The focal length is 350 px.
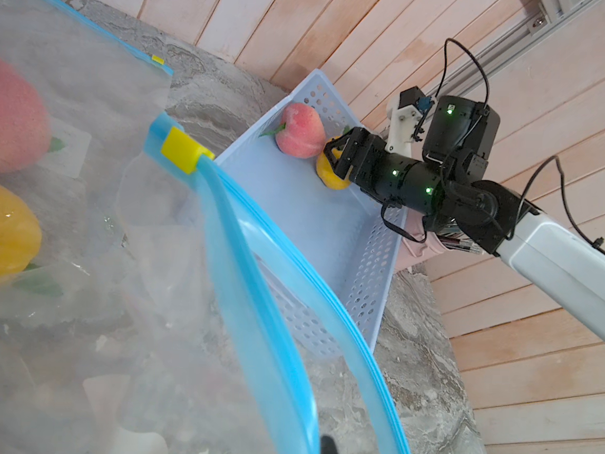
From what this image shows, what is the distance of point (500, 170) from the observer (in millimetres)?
658

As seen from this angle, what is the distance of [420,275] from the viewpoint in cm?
68.9

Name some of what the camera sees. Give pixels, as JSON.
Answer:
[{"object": "clear zip-top bag", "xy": [146, 367]}]

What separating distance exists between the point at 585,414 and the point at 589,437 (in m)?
0.035

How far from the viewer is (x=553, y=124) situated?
60.7 cm

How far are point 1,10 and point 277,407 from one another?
0.446 meters

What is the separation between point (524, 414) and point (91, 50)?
0.812 metres

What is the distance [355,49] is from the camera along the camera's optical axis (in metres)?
0.589

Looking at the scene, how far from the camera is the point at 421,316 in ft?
2.075

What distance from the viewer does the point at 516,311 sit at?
614 millimetres

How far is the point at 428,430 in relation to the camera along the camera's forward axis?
0.518 m

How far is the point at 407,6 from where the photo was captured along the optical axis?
54.4cm

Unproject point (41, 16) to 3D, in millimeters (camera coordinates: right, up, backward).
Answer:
(-259, 195, -377)

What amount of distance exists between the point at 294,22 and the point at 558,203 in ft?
1.679

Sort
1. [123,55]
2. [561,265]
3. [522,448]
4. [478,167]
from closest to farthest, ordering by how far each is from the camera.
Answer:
1. [561,265]
2. [478,167]
3. [123,55]
4. [522,448]

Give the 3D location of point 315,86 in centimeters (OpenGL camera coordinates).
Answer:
(2.0, 19.1, -53.7)

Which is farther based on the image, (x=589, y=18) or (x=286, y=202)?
(x=589, y=18)

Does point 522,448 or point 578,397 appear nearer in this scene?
point 578,397
